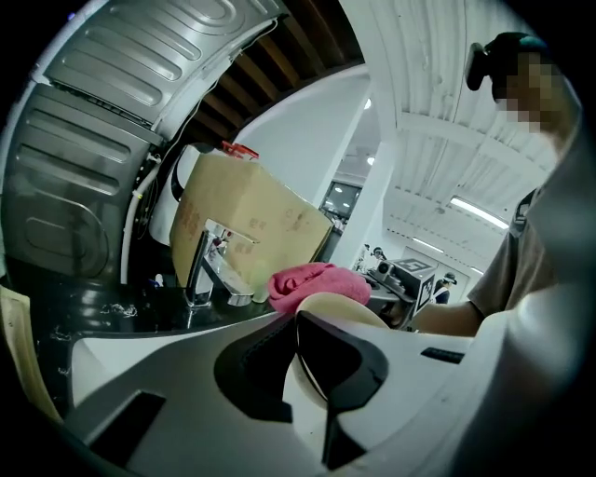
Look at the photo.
> 0.07 meters — is the tan bowl closer than that to the camera? True or false?
false
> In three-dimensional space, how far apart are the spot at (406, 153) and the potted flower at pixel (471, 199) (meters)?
I can't tell, because I don't see any potted flower.
